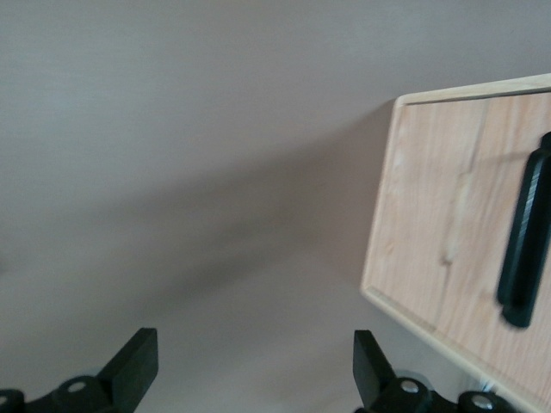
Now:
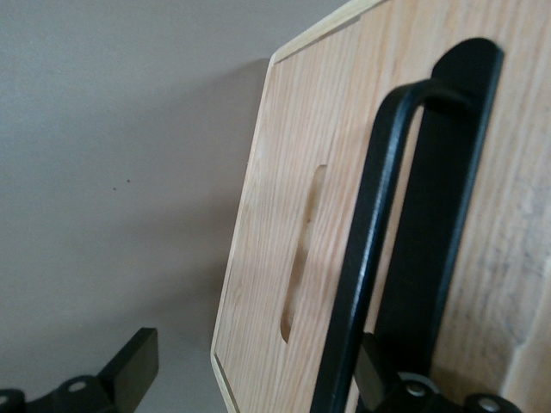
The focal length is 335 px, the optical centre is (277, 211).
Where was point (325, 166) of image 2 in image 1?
[466, 174]
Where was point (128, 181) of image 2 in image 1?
[322, 184]
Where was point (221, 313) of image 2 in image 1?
[371, 262]
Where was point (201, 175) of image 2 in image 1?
[359, 177]
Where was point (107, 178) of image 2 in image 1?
[312, 184]
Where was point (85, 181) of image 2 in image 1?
[302, 187]
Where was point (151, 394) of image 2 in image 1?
[330, 316]
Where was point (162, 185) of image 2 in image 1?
[339, 185]
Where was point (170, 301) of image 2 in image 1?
[340, 257]
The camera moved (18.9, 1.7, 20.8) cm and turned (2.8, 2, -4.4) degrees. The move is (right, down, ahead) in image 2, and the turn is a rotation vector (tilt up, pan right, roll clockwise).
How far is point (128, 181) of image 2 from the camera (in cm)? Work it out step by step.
Match in image 1: (322, 184)
Lens distortion: small
With the camera's turn undone = (322, 184) rotated by (-2.8, -2, 4.4) degrees = (311, 204)
Parallax in x = 311 - 128 = 183 px
Pixels from centre = 311 - 277 = 34 px
Depth = (focal length · move right - pixels from centre · move ahead) / parallax = (335 · 18.9 - 34 · 20.8) / 183 = (6331.5 - 707.2) / 183 = 5624.3 / 183 = 30.7 cm
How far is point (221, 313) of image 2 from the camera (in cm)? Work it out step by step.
Match in image 1: (371, 262)
Lens distortion: small
With the camera's turn undone = (371, 262) rotated by (-2.8, -2, 4.4) degrees = (355, 285)
Parallax in x = 355 - 221 = 134 px
Pixels from centre = 355 - 277 = 78 px
Depth = (focal length · move right - pixels from centre · move ahead) / parallax = (335 · 18.9 - 78 · 20.8) / 134 = (6331.5 - 1622.4) / 134 = 4709.1 / 134 = 35.1 cm
